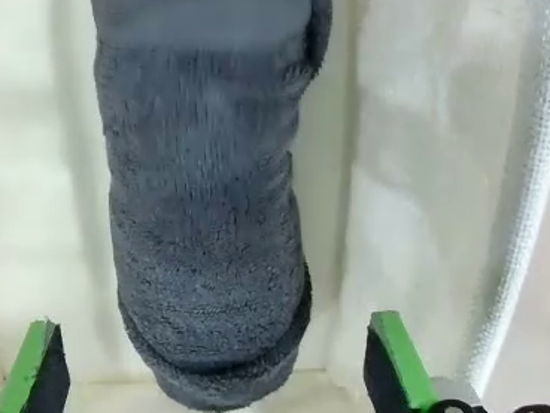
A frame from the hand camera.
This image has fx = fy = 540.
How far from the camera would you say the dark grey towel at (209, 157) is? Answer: The depth of the dark grey towel at (209, 157) is 0.167 m.
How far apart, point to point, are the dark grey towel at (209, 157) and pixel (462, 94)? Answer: The straight-line distance between the dark grey towel at (209, 157) and pixel (462, 94) is 0.079 m.
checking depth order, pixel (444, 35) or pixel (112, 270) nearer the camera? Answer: Between pixel (444, 35) and pixel (112, 270), the one closer to the camera is pixel (444, 35).
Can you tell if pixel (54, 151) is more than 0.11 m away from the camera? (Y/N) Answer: Y
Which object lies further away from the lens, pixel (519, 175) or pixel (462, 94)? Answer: Of pixel (519, 175) and pixel (462, 94), the more remote from the camera is pixel (462, 94).
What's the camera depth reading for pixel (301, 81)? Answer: Relative to the camera, pixel (301, 81) sits at a depth of 0.166 m.
